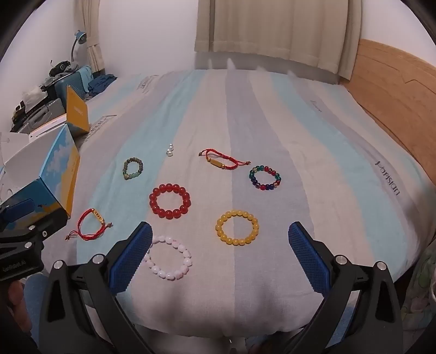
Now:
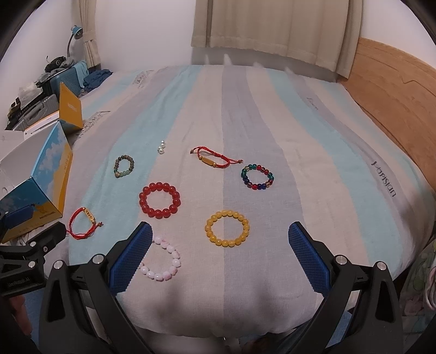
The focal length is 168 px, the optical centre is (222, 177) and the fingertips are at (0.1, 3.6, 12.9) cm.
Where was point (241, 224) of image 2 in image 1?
[251, 224]
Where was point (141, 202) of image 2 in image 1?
[151, 203]
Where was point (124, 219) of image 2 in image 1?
[132, 220]
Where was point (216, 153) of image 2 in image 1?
[224, 155]
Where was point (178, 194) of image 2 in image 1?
[188, 195]
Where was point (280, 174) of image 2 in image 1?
[286, 175]
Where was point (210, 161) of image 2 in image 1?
[218, 162]
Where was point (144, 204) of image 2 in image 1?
[154, 205]
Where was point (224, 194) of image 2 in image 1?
[233, 194]
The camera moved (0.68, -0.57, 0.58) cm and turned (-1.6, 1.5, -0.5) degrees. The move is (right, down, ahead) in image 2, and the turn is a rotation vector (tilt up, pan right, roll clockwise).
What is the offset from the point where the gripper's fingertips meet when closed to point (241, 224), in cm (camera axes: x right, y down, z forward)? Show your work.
Match in image 1: (251, 224)
Lens distortion: small
Corrected for the turn = (251, 224) rotated by (1.6, -1.5, 0.5) degrees = (246, 219)
Shift in x = 246 − 241 = 5 px, too small to triangulate
Depth ≈ 25.9 cm
Right of the camera ≈ 3.1 cm
Down from the camera ≈ 7.5 cm
From the fingertips = (right, down, depth) − fingertips = (3.1, 7.5, 25.9) − (0.1, 3.6, 12.9) = (3.0, 3.9, 13.0) cm
Between the fingers? no
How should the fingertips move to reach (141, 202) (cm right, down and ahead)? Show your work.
Match in image 1: (151, 203)
Lens distortion: small
Corrected for the turn = (151, 203) rotated by (1.6, -1.5, 0.5) degrees = (146, 198)
Shift in x = 146 − 141 = 5 px, too small to triangulate
Depth ≈ 26.5 cm
Right of the camera ≈ -14.1 cm
Down from the camera ≈ 4.4 cm
From the fingertips = (right, down, depth) − fingertips = (-14.1, 4.4, 26.5) − (0.1, 3.6, 12.9) = (-14.2, 0.8, 13.6) cm
Between the fingers? no
